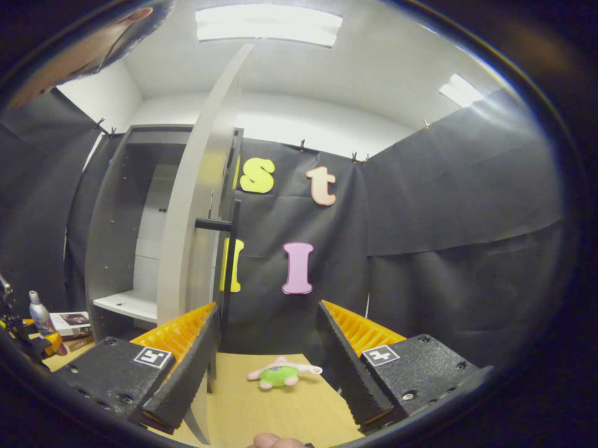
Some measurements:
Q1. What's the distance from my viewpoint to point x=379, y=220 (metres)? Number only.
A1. 1.127

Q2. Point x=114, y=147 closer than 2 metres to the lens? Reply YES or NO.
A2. YES

